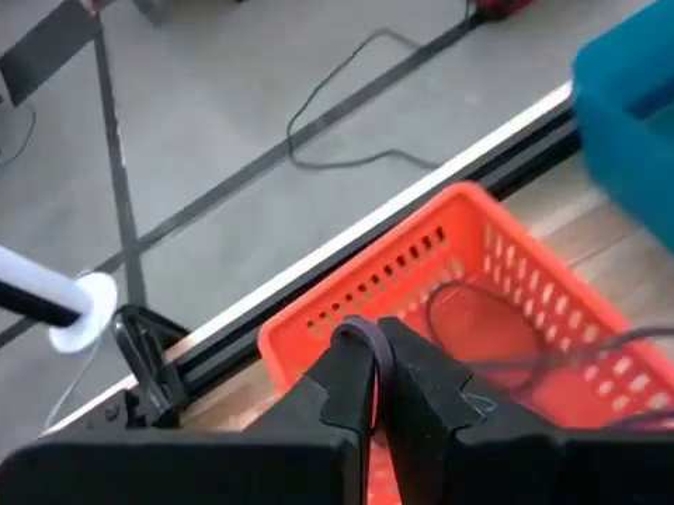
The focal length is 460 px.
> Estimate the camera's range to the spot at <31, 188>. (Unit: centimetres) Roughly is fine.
215 cm
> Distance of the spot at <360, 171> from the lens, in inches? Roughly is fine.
55 in
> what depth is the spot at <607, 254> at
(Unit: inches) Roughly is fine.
8 in
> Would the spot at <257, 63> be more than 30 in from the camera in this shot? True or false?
True
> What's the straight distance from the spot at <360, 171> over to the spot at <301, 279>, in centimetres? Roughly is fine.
117 cm
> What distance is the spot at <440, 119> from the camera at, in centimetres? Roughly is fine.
136 cm
